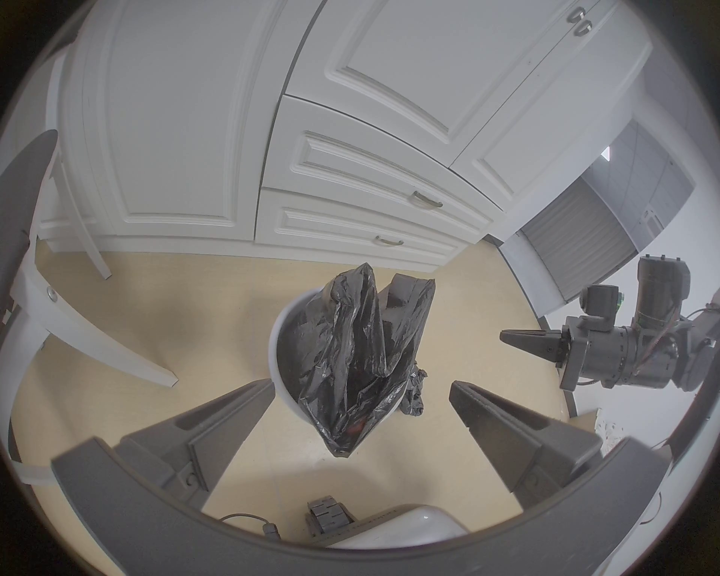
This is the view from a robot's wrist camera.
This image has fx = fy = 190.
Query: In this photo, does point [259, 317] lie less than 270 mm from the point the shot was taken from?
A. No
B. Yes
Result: A
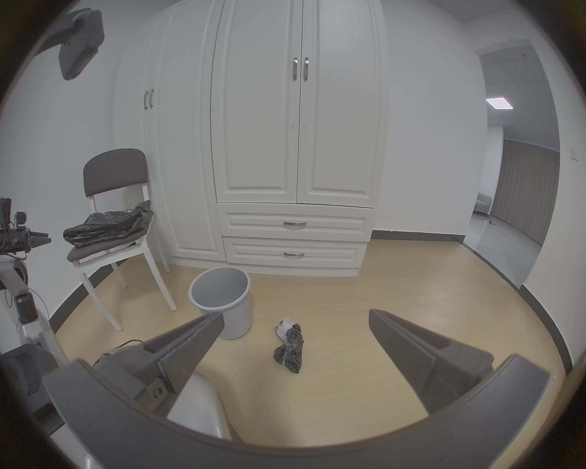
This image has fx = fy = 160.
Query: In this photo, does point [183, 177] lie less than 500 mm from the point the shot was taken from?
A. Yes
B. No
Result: B
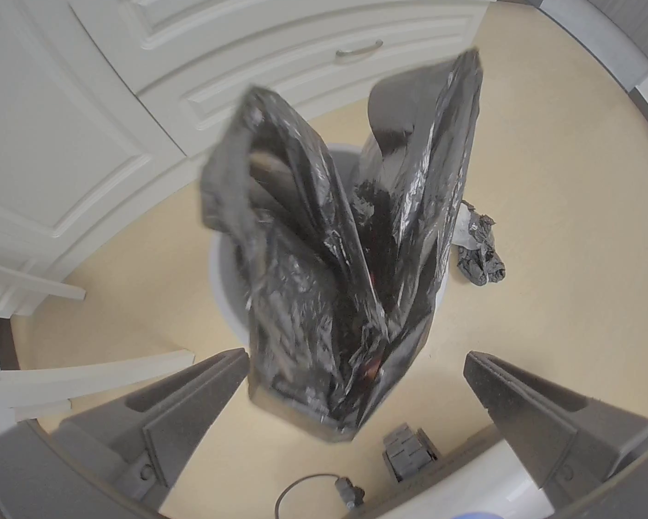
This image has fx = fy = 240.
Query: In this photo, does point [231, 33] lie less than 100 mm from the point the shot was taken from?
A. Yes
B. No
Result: B
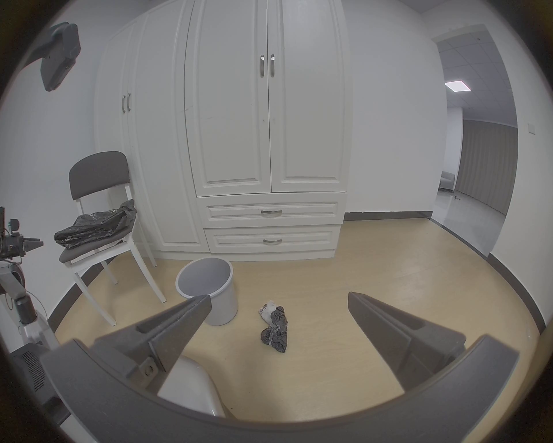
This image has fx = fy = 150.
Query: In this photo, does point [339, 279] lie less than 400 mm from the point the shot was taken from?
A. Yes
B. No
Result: B
